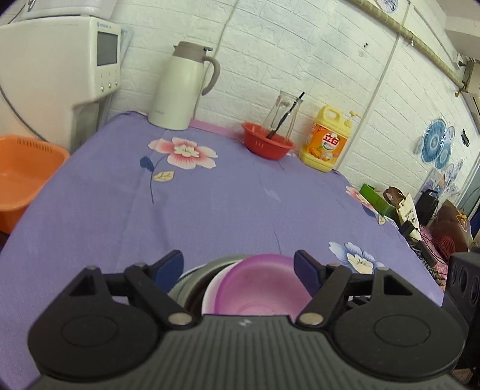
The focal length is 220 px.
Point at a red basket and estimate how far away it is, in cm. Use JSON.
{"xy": [275, 148], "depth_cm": 62.8}
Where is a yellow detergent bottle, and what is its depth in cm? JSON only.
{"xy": [324, 145], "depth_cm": 74.0}
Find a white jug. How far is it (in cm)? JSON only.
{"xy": [179, 87], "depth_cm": 52.0}
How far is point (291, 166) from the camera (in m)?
0.69
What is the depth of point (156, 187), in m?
0.33
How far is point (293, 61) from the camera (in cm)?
65.5
